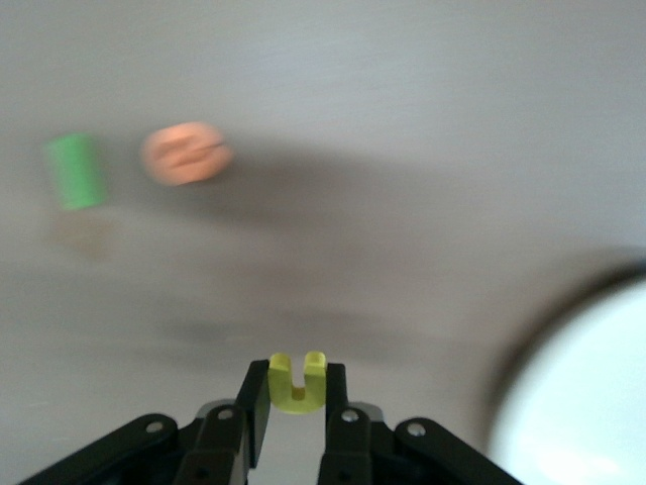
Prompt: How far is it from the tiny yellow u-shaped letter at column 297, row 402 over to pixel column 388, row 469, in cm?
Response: 5.4 cm

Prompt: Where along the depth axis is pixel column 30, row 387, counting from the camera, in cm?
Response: 21.1 cm

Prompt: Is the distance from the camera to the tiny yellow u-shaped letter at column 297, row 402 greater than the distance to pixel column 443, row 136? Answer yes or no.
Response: no

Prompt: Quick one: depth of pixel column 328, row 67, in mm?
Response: 172 mm

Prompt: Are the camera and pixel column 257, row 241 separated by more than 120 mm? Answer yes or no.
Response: yes

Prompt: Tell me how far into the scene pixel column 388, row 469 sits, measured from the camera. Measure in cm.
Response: 10.6 cm

